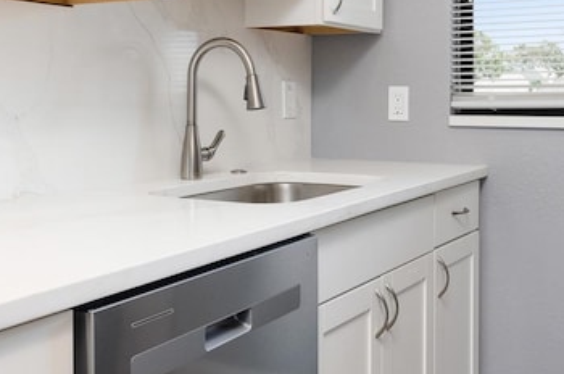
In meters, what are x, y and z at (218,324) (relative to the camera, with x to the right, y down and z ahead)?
(-0.10, 0.21, 1.30)

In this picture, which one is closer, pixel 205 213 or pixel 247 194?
pixel 205 213

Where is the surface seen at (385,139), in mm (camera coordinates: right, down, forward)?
(337, -154, 2734)

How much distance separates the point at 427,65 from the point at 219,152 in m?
0.75

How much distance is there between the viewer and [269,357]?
1.42 m

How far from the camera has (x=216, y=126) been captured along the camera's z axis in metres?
2.36

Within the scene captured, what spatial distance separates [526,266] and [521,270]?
18 mm

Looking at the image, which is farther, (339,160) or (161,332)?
(339,160)

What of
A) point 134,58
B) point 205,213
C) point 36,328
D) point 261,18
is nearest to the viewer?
point 36,328

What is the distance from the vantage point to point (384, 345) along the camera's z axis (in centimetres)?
191

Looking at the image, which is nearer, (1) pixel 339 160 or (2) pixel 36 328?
(2) pixel 36 328

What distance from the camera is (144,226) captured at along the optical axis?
1386 millimetres

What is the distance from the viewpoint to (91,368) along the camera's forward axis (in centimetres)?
103

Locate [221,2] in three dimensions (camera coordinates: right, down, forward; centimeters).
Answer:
(-17, -51, 234)

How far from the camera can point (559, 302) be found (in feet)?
8.26

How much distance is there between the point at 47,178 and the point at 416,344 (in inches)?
38.2

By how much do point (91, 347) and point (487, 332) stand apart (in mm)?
1844

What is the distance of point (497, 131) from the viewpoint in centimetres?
256

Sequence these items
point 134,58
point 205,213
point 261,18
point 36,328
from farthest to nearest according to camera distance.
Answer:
point 261,18
point 134,58
point 205,213
point 36,328

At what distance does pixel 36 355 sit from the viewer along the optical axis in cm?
98

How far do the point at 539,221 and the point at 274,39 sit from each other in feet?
3.20

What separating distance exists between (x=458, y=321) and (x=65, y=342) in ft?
5.24

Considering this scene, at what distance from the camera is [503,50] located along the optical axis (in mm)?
2556
